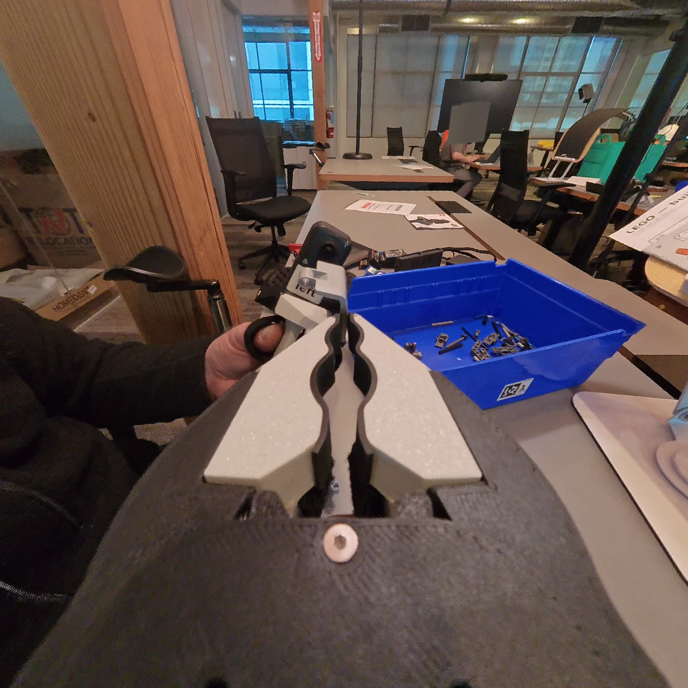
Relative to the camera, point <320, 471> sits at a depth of 0.075 m.
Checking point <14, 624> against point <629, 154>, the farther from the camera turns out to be point <629, 154>.
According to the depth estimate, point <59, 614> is 0.197 m from the camera.
